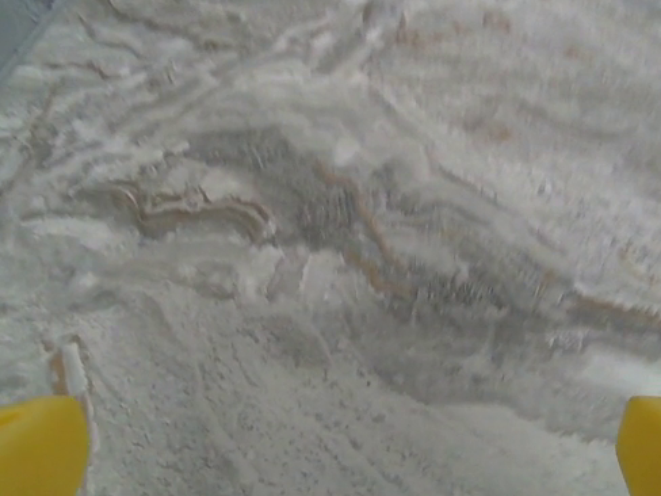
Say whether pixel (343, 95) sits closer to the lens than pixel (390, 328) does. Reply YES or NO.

NO.

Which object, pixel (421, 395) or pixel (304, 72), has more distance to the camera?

pixel (304, 72)

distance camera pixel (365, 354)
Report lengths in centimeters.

17.8

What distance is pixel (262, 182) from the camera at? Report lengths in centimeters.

21.6

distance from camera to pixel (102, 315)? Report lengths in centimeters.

19.2

